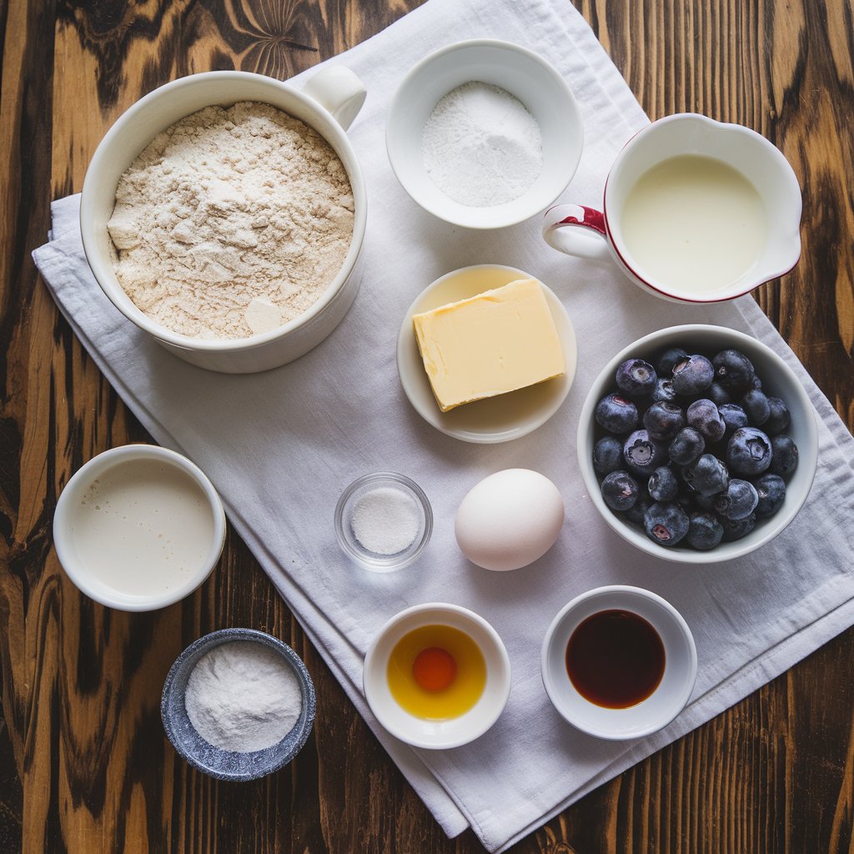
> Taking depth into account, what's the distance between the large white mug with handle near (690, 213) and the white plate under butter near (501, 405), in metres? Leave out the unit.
0.137
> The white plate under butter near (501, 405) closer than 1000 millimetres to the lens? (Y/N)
Y
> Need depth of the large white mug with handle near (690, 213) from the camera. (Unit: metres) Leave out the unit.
0.595
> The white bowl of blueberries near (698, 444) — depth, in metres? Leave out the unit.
0.536
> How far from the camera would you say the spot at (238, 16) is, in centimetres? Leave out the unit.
62.7
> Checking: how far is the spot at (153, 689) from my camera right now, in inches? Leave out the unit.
24.4
